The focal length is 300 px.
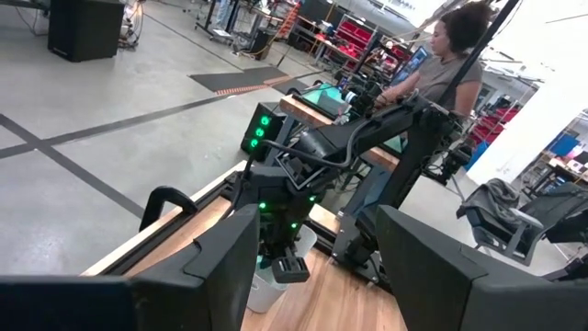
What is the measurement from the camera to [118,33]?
3009 mm

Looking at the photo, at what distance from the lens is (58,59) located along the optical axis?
8.732ft

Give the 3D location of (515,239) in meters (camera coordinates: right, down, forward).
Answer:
(1.700, 0.550, 2.277)

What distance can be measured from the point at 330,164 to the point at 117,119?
2400 millimetres

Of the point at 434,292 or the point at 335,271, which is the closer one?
the point at 434,292

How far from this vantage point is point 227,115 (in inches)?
127.91

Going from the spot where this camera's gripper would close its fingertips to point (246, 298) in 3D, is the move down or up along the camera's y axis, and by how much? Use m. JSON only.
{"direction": "down", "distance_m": 0.020}

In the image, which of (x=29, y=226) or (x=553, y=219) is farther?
(x=553, y=219)

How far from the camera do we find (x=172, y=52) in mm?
4076

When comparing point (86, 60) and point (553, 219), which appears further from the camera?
point (86, 60)

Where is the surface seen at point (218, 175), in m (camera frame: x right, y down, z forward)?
(-0.600, 0.052, 2.296)

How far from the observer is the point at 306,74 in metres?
5.358

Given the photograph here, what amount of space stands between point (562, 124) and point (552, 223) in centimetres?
276.3

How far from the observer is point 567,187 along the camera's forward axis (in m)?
2.430

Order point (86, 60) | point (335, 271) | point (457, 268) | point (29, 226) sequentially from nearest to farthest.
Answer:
point (457, 268) < point (335, 271) < point (29, 226) < point (86, 60)

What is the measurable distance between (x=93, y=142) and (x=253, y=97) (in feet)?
7.641

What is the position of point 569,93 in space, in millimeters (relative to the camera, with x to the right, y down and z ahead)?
(3730, -1024, 4023)

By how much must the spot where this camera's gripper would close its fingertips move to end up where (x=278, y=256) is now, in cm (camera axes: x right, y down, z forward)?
(-3.8, 12.1, 36.5)

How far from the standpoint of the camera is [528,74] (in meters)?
4.390

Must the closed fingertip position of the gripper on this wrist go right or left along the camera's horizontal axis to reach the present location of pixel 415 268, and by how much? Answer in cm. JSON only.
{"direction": "right", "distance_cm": 2.3}

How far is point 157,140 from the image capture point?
2333 mm

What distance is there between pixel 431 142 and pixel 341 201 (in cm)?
215.7

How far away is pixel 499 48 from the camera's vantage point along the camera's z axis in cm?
452.6

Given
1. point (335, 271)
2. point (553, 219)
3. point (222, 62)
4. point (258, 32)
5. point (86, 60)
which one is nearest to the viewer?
point (335, 271)

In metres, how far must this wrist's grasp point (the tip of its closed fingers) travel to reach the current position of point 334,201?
2.544

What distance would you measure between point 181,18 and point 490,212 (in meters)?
5.728

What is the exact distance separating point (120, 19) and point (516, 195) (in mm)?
4117
